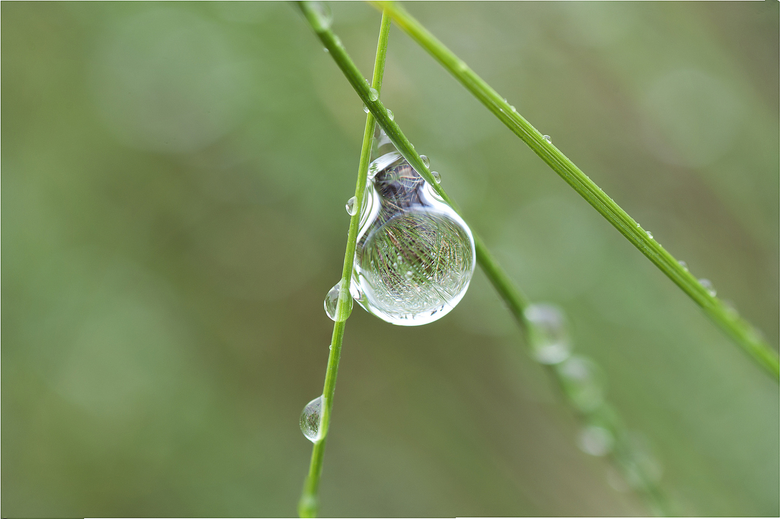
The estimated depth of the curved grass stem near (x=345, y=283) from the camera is 1.8 centimeters.
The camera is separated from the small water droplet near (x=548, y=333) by 2.3 centimeters.
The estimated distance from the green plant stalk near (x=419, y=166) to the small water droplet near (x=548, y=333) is 1.0 centimeters.
